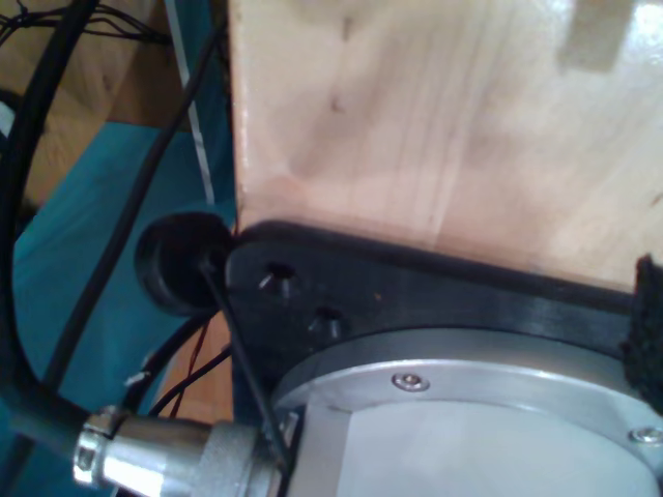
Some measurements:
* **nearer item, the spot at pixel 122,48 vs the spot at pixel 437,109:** spot at pixel 437,109
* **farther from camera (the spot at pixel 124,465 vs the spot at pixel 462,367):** spot at pixel 124,465
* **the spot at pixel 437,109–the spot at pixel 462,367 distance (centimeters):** 5.8
